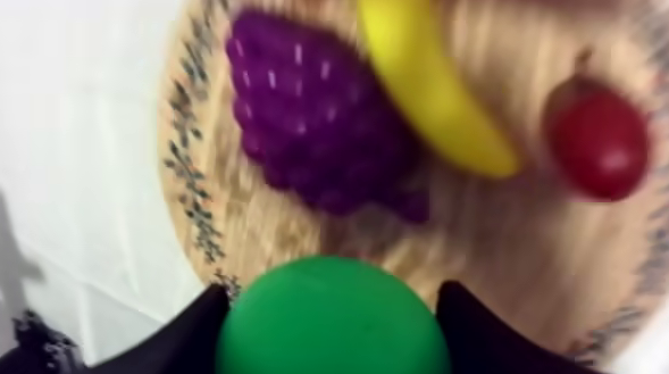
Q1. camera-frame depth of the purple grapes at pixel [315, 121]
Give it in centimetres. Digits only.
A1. 18.2

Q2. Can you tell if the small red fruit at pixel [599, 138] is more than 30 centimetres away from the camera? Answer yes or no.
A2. no

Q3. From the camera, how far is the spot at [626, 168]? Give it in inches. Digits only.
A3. 5.8

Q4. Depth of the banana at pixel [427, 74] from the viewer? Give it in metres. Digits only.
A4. 0.171

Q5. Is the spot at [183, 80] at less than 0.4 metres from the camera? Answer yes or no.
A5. yes

